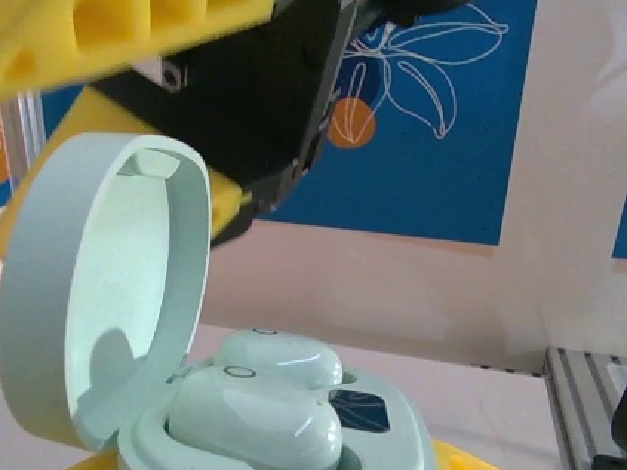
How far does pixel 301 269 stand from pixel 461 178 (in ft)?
0.773

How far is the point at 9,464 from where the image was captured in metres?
0.491

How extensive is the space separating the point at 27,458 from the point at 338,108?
1.650 feet

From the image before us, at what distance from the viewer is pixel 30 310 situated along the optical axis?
0.072 meters

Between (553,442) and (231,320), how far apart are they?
1.471 feet

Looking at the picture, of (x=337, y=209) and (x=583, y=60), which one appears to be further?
(x=337, y=209)

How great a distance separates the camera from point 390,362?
0.688 meters

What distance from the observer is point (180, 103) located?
0.171 metres

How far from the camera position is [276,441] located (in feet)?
0.228

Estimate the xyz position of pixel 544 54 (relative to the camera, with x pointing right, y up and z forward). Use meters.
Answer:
(0.245, 0.192, 0.645)

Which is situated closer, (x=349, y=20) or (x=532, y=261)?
(x=349, y=20)

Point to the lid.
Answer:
(101, 295)

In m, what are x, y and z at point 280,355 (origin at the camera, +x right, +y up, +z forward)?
(-0.005, -0.020, 0.094)

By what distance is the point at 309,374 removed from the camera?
0.305 ft

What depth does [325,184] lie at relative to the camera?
2.439 ft

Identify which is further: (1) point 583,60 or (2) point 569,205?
(2) point 569,205

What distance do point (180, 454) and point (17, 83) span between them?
0.064m

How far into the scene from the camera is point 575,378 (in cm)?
67.1
